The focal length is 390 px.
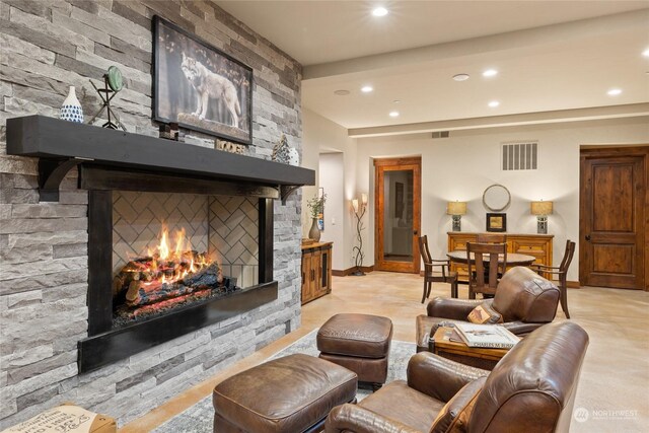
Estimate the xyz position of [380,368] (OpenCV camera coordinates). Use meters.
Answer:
(0.40, 1.09, 2.80)

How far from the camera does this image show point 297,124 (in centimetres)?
445

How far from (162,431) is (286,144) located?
265cm

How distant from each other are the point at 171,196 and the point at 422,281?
531 centimetres

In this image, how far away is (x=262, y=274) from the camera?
3.81 meters

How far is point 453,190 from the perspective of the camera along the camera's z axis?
7758mm

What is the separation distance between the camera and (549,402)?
100 centimetres

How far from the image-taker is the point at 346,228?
7762 mm

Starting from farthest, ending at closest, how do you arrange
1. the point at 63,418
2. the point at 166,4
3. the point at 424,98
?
the point at 424,98 > the point at 166,4 > the point at 63,418

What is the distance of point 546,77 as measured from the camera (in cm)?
473

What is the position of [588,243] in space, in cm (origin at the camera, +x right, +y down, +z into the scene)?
(476, 49, 705)

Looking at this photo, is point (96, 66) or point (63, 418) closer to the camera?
point (63, 418)

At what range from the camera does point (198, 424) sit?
2412 mm

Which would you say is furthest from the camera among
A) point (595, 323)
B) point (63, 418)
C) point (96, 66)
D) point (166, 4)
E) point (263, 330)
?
point (595, 323)

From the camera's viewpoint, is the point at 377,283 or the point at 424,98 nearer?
the point at 424,98

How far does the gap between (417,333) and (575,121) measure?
5.72 meters

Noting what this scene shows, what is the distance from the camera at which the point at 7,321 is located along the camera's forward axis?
1850 mm

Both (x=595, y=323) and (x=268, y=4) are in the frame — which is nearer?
(x=268, y=4)

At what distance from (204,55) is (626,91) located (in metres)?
5.51

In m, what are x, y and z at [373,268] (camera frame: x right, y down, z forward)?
(1.09, 1.14, 8.65)

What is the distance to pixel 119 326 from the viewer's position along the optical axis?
7.83 ft

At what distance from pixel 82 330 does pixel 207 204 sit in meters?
1.81

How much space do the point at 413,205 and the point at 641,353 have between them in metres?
5.08
